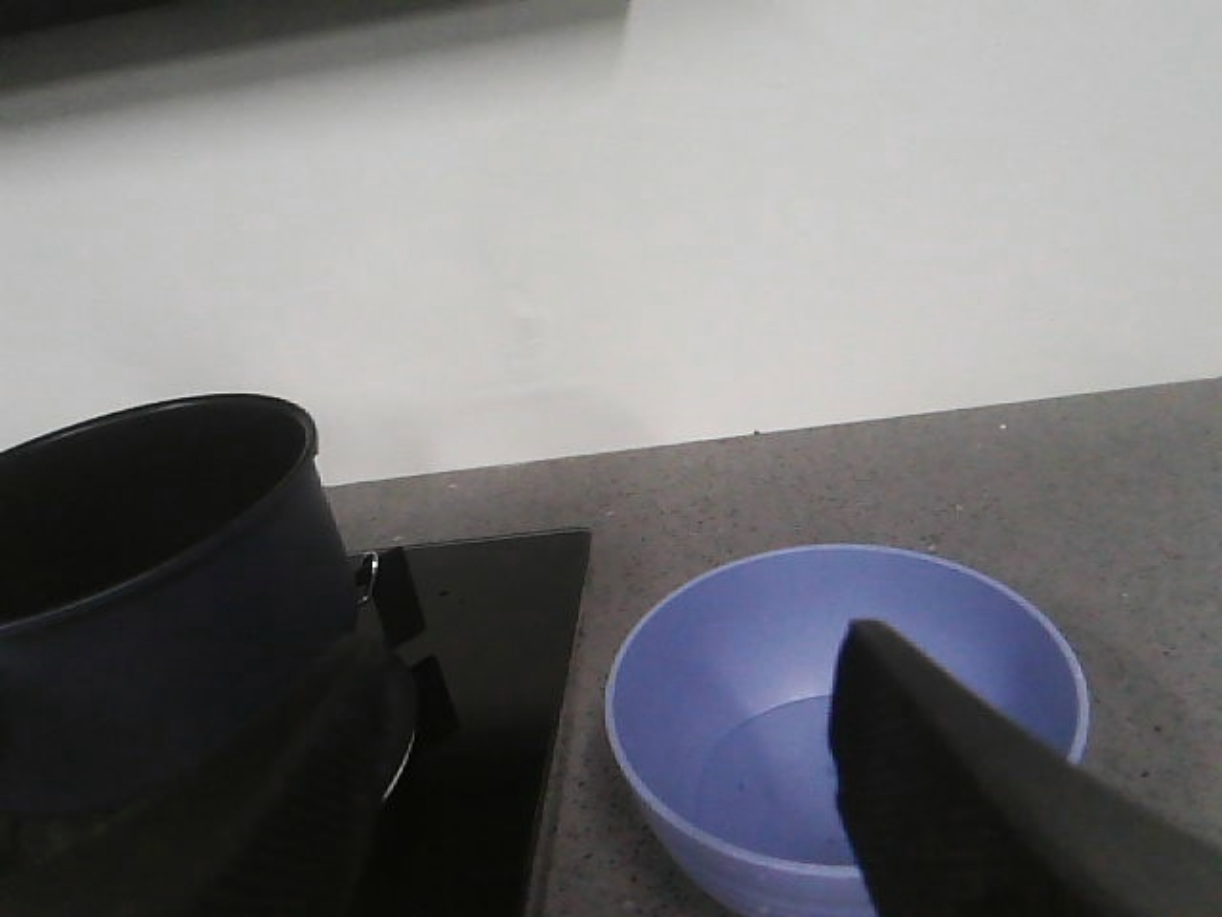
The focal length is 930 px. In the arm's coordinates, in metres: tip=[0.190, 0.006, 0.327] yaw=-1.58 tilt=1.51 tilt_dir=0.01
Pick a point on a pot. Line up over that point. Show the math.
Pot: pixel (176, 577)
Where the gripper would land: below the picture
Error right in the picture ≈ -0.150 m
Error up in the picture ≈ 0.159 m
Picture right, in the arm's axes = (cos(yaw), sin(yaw)) = (cos(-1.58), sin(-1.58)) = (-0.009, -1.000)
Picture up, in the arm's axes = (-sin(yaw), cos(yaw)) = (1.000, -0.009)
Move = error right × picture right + error up × picture up = -0.150 × (-0.009, -1.000) + 0.159 × (1.000, -0.009) = (0.160, 0.149) m
Target = tip + move = (0.190, 0.006) + (0.160, 0.149) = (0.350, 0.155) m
Length of the move = √(0.160² + 0.149²) = 0.219 m
Lined up to begin with (within 0.02 m)? 0.219 ≥ 0.02, so no
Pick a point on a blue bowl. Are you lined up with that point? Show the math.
Blue bowl: pixel (718, 686)
Where the gripper would land: below the picture
Error right in the picture ≈ 0.007 m
Error up in the picture ≈ 0.203 m
Picture right, in the arm's axes = (cos(yaw), sin(yaw)) = (cos(-1.58), sin(-1.58)) = (-0.009, -1.000)
Picture up, in the arm's axes = (-sin(yaw), cos(yaw)) = (1.000, -0.009)
Move = error right × picture right + error up × picture up = 0.007 × (-0.009, -1.000) + 0.203 × (1.000, -0.009) = (0.203, -0.009) m
Target = tip + move = (0.190, 0.006) + (0.203, -0.009) = (0.393, -0.003) m
Length of the move = √(0.203² + (-0.009)²) = 0.203 m
Lined up (within 0.02 m)? 0.203 ≥ 0.02, so no
